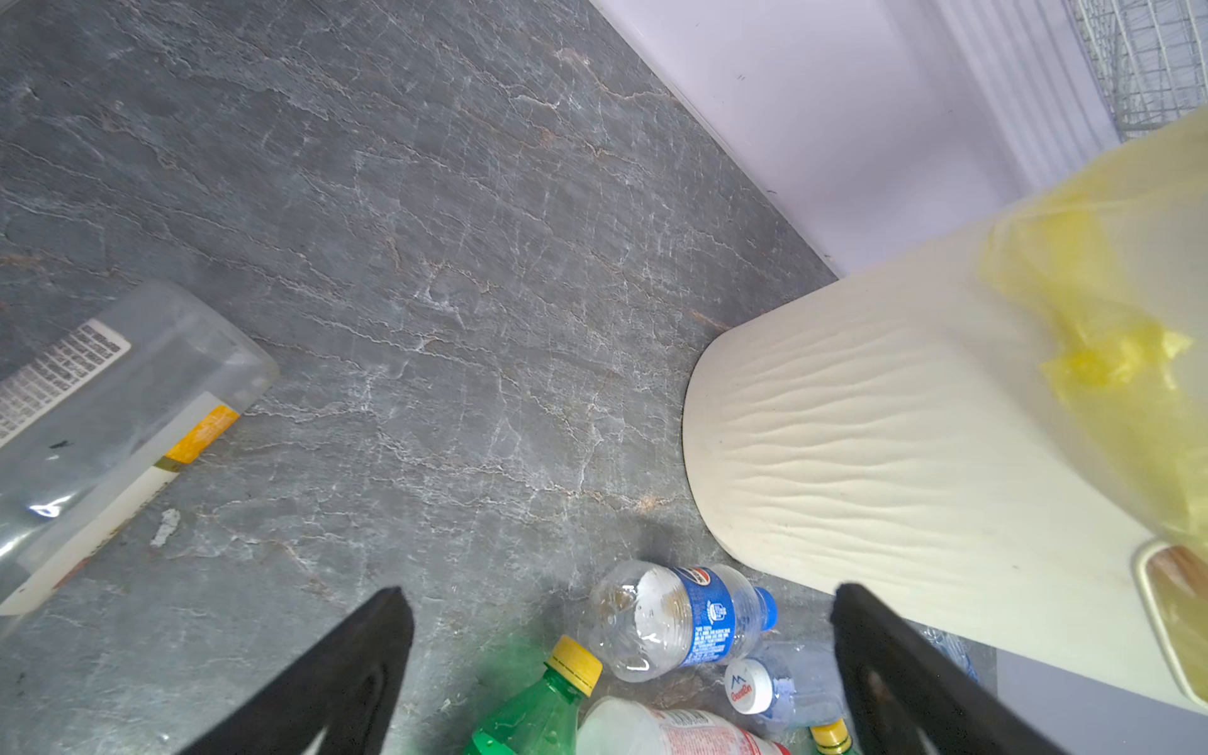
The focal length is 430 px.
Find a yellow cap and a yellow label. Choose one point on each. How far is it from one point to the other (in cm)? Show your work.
Yellow cap: pixel (572, 662), depth ≈ 24.3 cm
Yellow label: pixel (224, 415), depth ≈ 18.1 cm
Offset in the image plane ≈ 19.9 cm
Depth offset = 24.3 - 18.1 = 6.2 cm
Distance = √(offset in the image plane² + depth offset²) = √(19.9² + 6.2²) = 20.8 cm
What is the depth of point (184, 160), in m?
0.218
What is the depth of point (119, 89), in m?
0.209
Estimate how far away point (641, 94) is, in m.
0.411
